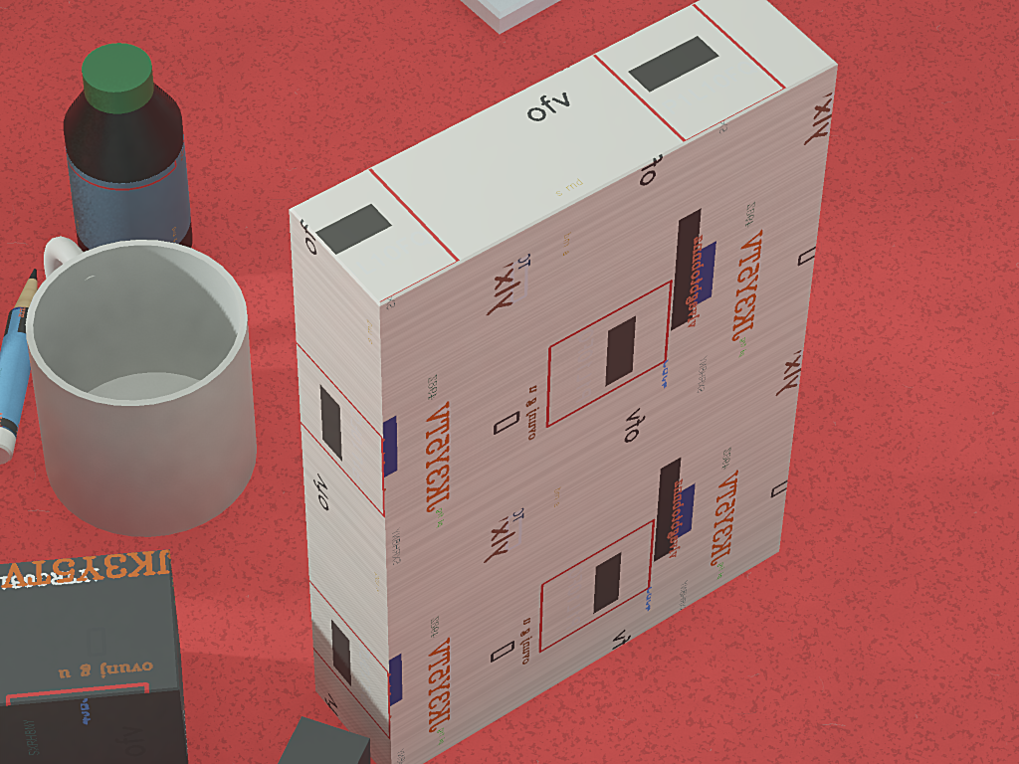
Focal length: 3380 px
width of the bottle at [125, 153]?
0.05m
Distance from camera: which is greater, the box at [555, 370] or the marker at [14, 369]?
the marker
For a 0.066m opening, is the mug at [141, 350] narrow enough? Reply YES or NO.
NO
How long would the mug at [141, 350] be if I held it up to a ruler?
0.12m
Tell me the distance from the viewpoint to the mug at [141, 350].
1.46m
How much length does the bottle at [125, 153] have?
0.09m
